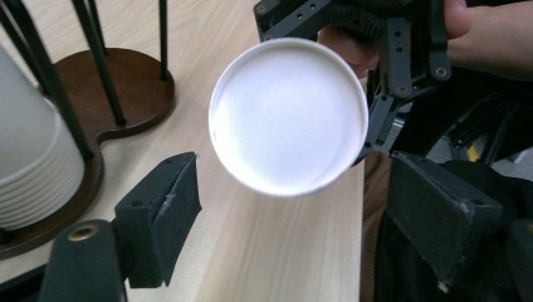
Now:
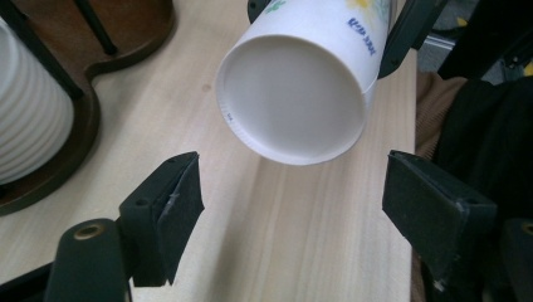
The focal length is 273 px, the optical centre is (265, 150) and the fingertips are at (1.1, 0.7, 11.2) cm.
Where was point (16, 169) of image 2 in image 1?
[30, 216]
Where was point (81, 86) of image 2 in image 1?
[92, 149]
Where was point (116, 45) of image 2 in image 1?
[125, 118]
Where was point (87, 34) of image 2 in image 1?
[103, 108]
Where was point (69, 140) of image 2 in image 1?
[76, 195]
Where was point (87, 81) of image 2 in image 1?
[97, 145]
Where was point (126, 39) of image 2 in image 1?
[134, 114]
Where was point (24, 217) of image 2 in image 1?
[23, 261]
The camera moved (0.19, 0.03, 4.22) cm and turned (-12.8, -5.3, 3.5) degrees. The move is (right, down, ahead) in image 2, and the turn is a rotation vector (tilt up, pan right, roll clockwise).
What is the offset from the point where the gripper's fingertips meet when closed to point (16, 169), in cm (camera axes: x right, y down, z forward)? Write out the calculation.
In image 1: (30, 216)
Lens distortion: small
Without the rotation = (30, 216) rotated by (12.8, 5.3, -3.5) degrees = (79, 163)
Disparity in x = 79 - 16 = 63 px
Pixels from centre = 79 - 265 = -186 px
Depth = (focal length * move right - pixels from centre * move ahead) / disparity = (273 * 0.19 - (-186) * 4.22) / 63 = (51.87 - (-784.92)) / 63 = 836.79 / 63 = 13.3 cm
Right of the camera = (x - centre x) * depth / focal length = (16 - 265) * 13.3 / 273 = -12.1 cm
Down from the camera = (y - centre y) * depth / focal length = (169 - 150) * 13.3 / 273 = 0.9 cm
From the fingertips = (right, down, depth) - fingertips = (-12.1, 0.9, 13.3) - (1.1, 0.7, 11.2) = (-13.2, 0.2, 2.1) cm
If I closed now, would that point be between the fingertips? no
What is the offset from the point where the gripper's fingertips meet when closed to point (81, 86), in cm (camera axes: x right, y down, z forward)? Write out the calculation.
In image 1: (92, 149)
Lens distortion: small
Without the rotation = (92, 149) rotated by (12.8, 5.3, -3.5) degrees = (121, 98)
Disparity in x = 121 - 81 = 40 px
Pixels from centre = 121 - 265 = -144 px
Depth = (focal length * move right - pixels from centre * move ahead) / disparity = (273 * 0.19 - (-144) * 4.22) / 40 = (51.87 - (-607.68)) / 40 = 659.55 / 40 = 16.5 cm
Right of the camera: about -11.3 cm
Down from the camera: about -3.9 cm
From the fingertips = (right, down, depth) - fingertips = (-11.3, -3.9, 16.5) - (1.1, 0.7, 11.2) = (-12.4, -4.6, 5.3) cm
If I closed now, would that point be between the fingertips? no
